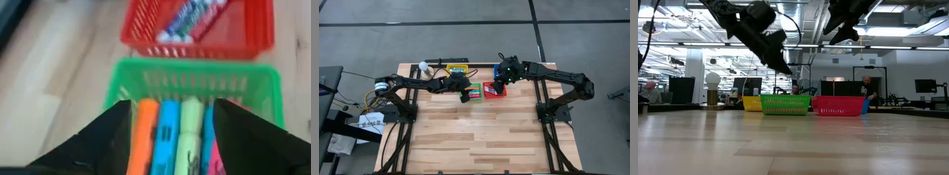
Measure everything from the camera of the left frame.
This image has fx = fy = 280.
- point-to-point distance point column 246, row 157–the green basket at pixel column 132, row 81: 13.9 cm.
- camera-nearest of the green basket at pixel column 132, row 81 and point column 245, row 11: The green basket at pixel column 132, row 81.
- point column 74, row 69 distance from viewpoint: 27.6 cm.
